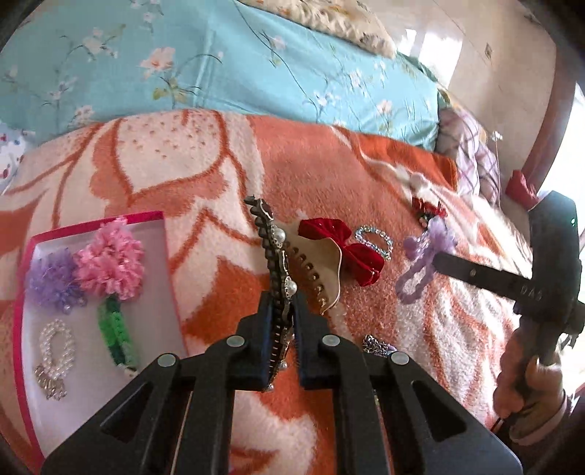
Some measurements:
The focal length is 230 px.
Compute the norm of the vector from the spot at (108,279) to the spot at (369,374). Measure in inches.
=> 8.7 inches.
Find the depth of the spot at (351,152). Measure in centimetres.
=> 48.3 centimetres.
